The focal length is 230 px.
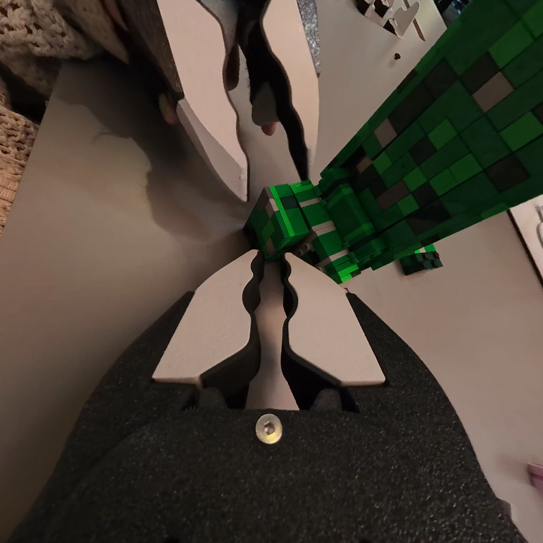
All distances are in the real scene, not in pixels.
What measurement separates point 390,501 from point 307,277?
7.4 centimetres

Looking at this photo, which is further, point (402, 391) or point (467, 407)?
point (467, 407)

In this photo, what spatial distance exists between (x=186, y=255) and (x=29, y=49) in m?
0.169

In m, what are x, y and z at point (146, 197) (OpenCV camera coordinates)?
(-0.082, -0.049, 0.150)

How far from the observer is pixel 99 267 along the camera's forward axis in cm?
12.8

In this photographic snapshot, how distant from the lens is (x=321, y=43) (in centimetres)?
30.1

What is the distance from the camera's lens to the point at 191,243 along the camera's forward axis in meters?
0.152

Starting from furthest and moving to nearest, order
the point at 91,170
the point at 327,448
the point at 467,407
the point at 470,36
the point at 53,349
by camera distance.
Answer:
1. the point at 467,407
2. the point at 91,170
3. the point at 53,349
4. the point at 470,36
5. the point at 327,448

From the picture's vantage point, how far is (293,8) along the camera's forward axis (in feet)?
0.396

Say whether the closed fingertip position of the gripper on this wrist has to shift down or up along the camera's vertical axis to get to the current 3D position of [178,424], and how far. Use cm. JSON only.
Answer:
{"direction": "down", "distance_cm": 4.3}

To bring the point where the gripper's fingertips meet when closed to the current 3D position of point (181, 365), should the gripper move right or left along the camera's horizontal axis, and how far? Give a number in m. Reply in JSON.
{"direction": "left", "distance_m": 0.026}

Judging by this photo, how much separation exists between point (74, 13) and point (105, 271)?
15.7 cm

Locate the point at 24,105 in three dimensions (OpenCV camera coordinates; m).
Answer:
(-0.187, -0.126, 0.173)

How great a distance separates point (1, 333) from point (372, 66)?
0.483m

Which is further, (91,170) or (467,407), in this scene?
(467,407)

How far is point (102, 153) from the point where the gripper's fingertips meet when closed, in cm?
13.0

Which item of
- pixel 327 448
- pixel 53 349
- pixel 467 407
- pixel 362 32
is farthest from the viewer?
pixel 362 32

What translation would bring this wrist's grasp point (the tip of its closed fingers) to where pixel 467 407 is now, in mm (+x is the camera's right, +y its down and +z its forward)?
(165, 124, 49)

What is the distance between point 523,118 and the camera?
0.232 feet

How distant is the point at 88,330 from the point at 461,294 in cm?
31.8

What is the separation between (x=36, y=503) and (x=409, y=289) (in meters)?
0.245

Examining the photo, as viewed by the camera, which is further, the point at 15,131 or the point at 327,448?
the point at 15,131

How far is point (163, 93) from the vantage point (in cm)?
11.9

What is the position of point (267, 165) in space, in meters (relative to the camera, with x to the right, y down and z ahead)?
(-0.003, -0.092, 0.199)

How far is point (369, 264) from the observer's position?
0.426ft

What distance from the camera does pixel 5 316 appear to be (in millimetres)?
107

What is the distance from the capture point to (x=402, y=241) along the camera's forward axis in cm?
11.4
